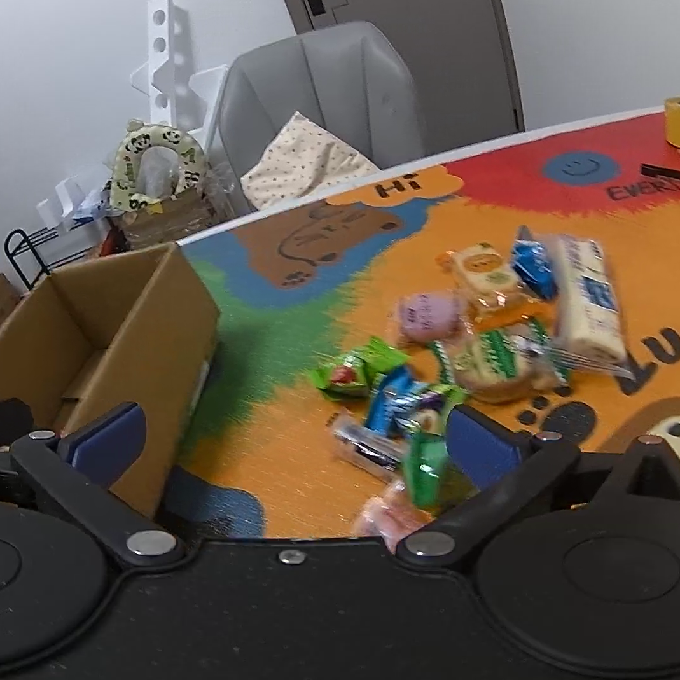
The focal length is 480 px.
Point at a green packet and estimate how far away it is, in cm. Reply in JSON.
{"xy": [350, 373], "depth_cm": 30.4}
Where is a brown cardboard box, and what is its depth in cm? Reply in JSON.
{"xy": [82, 348], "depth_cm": 44.7}
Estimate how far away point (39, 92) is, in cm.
181.8
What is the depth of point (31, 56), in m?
1.720
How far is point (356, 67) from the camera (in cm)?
101.9
